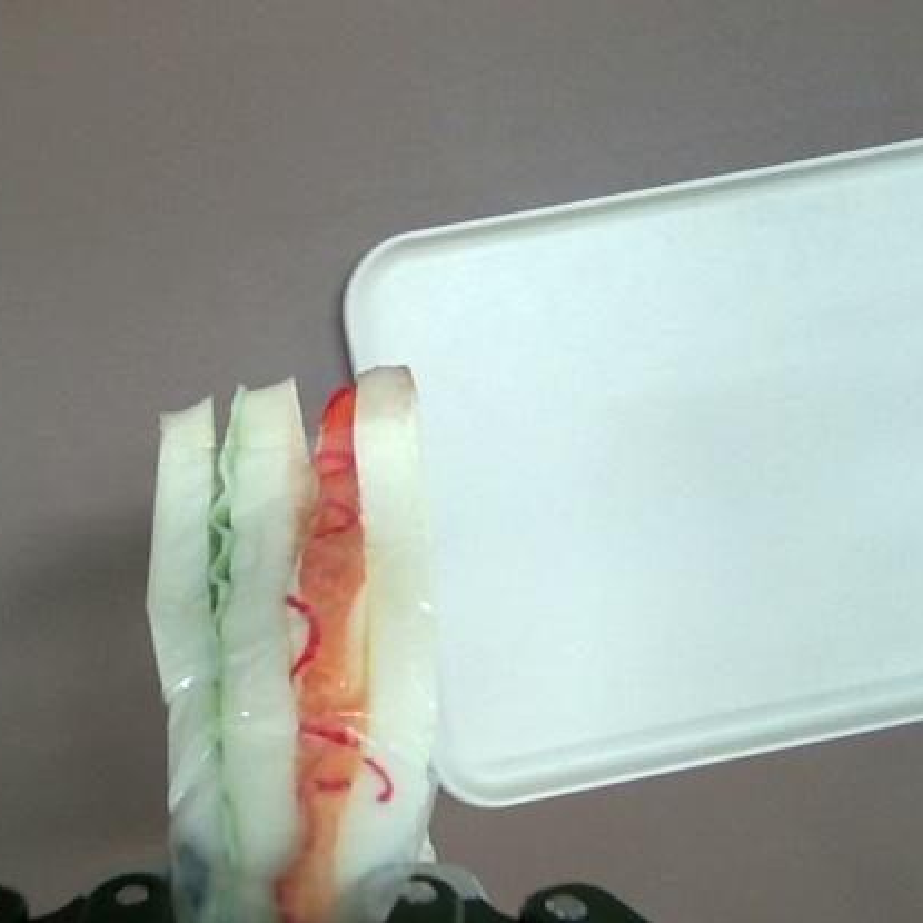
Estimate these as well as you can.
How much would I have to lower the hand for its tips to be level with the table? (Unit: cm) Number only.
24.1
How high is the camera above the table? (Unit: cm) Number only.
39.6
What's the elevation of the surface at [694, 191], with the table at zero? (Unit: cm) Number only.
0.0
